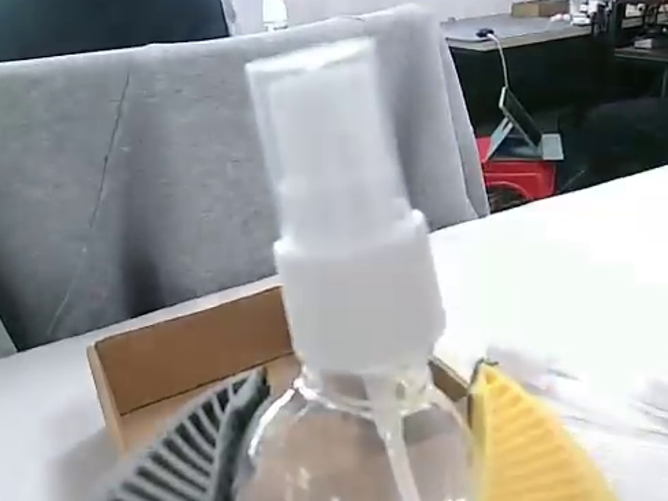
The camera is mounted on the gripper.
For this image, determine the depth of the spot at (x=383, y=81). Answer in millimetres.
Somewhere near 558 millimetres.

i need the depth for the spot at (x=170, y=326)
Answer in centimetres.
Somewhere near 36.8 centimetres.

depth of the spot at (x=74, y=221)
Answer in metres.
Close to 0.474 metres.

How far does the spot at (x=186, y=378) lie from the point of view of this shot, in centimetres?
38.0 centimetres.

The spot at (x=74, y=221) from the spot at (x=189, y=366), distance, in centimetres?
~17.3 centimetres

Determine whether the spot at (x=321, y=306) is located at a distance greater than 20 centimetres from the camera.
No

